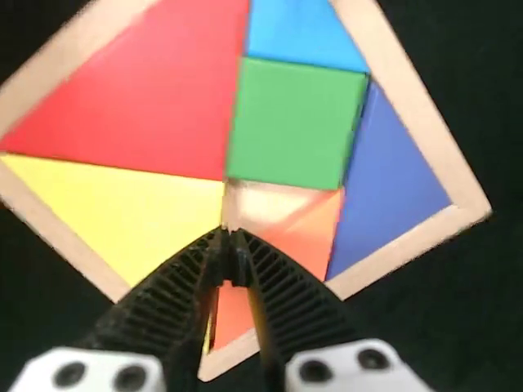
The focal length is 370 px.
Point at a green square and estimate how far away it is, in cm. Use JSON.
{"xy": [294, 123], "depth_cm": 11.4}
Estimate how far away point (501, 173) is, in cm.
12.4
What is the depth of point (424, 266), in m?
0.14
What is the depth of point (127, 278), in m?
0.13
